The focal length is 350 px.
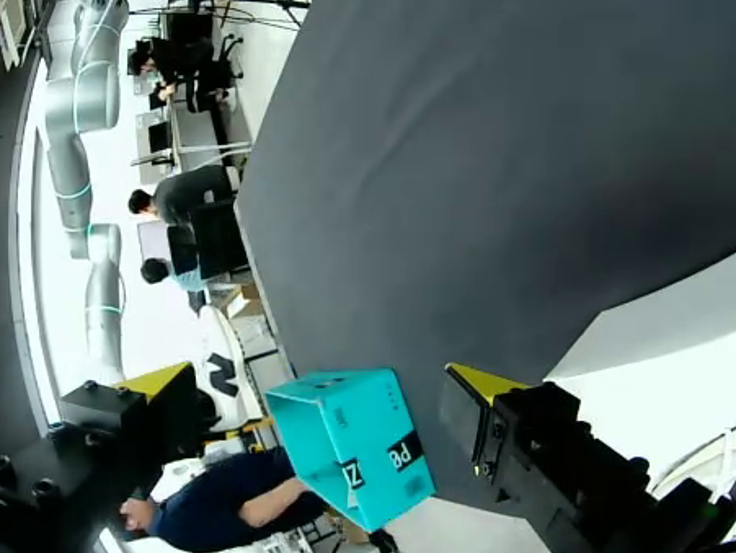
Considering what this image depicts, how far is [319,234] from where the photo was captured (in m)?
0.72

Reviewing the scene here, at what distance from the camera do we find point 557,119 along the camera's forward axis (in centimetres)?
27.3

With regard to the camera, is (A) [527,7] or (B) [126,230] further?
(B) [126,230]

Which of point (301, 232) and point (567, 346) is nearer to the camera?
point (567, 346)

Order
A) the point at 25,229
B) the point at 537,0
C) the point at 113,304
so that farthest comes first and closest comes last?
the point at 25,229 > the point at 113,304 > the point at 537,0

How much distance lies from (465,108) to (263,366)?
10.871 ft

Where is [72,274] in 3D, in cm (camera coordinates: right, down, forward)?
(-284.5, 7.2, 245.4)

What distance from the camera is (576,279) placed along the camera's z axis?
306 millimetres

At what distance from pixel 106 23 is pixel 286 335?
3.382ft

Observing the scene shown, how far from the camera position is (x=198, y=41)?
262.6 centimetres

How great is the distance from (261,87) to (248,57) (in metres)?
0.49

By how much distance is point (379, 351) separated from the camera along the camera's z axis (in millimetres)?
640

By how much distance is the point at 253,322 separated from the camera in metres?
3.37

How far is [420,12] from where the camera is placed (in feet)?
1.13

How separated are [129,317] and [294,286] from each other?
8.985 ft

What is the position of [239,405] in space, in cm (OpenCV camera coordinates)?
(-27.1, 28.9, 68.0)

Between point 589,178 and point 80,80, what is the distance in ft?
2.66

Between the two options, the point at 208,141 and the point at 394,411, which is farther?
the point at 208,141

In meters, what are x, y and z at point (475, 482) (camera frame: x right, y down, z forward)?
(0.192, 0.349, 0.490)

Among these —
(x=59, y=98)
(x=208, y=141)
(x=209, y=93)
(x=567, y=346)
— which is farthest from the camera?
(x=208, y=141)

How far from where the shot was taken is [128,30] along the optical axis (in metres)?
2.92

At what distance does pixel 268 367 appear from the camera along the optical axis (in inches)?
129.15

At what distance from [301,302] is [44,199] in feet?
11.83
